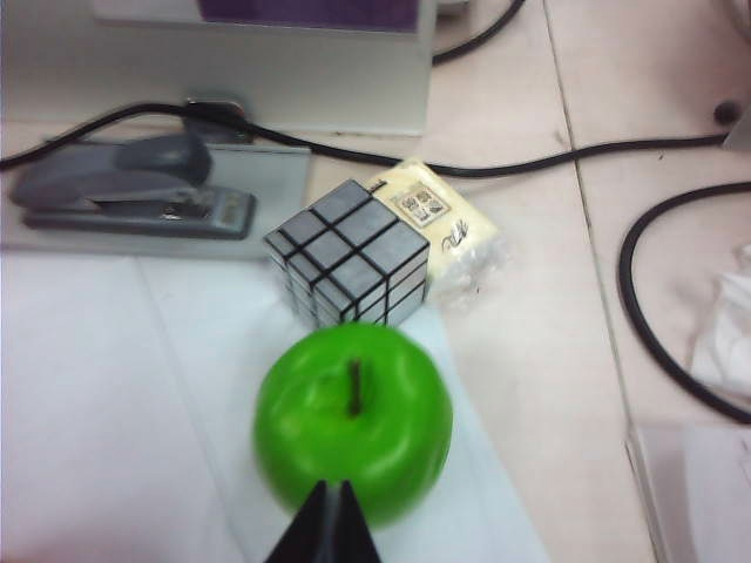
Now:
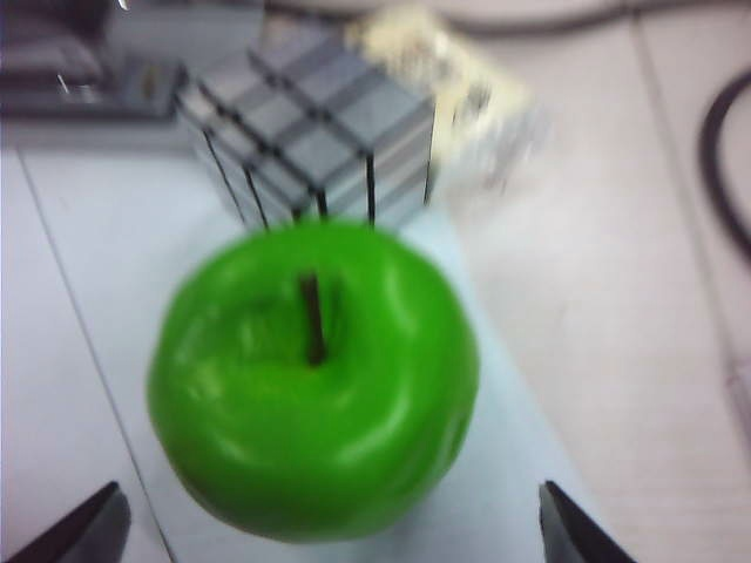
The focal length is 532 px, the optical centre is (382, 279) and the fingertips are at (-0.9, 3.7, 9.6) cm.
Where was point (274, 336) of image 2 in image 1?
[330, 397]
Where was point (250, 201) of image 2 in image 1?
[306, 303]
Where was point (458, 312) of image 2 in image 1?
[440, 385]
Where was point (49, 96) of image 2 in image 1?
[160, 219]
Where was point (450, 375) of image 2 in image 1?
[434, 423]
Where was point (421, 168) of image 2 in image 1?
[420, 282]
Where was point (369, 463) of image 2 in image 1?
[384, 475]
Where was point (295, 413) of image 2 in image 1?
[341, 444]
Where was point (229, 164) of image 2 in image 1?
[297, 281]
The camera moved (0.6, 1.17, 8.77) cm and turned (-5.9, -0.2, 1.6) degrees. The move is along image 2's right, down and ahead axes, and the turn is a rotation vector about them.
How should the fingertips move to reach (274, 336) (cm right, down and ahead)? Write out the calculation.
Same point in image 1: (330, 397)
Lens distortion: small
Corrected for the turn = (330, 397) rotated by (5.9, 0.2, -1.6) degrees = (335, 342)
Shift in x = 335 - 274 = 61 px
Pixels from centre = 335 - 382 = -47 px
Depth = (focal length × move right - pixels from centre × move ahead) / shift = (532 × 0.6 - (-47) × 8.77) / 61 = (319.2 - (-412.19)) / 61 = 731.39 / 61 = 12.0 cm
Right of the camera = (x - centre x) × depth / focal length = (274 - 382) × 12.0 / 532 = -2.4 cm
Down from the camera = (y - centre y) × depth / focal length = (336 - 279) × 12.0 / 532 = 1.3 cm
From the fingertips = (right, down, depth) - fingertips = (-2.4, 1.3, 12.0) - (-0.9, 3.7, 9.6) = (-1.5, -2.4, 2.4) cm
Would closing now pinch that exact spot? no
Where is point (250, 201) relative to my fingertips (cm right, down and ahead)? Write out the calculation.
Same point in image 1: (306, 303)
Lens distortion: small
Corrected for the turn = (306, 303) rotated by (5.9, 0.2, -1.6) degrees = (308, 250)
Shift in x = 308 - 250 = 58 px
Pixels from centre = 308 - 382 = -74 px
Depth = (focal length × move right - pixels from centre × move ahead) / shift = (532 × 0.6 - (-74) × 8.77) / 58 = (319.2 - (-648.98)) / 58 = 968.18 / 58 = 16.7 cm
Right of the camera = (x - centre x) × depth / focal length = (250 - 382) × 16.7 / 532 = -4.1 cm
Down from the camera = (y - centre y) × depth / focal length = (201 - 279) × 16.7 / 532 = -2.4 cm
From the fingertips = (right, down, depth) - fingertips = (-4.1, -2.4, 16.7) - (-0.9, 3.7, 9.6) = (-3.2, -6.1, 7.1) cm
Would closing now pinch that exact spot? no
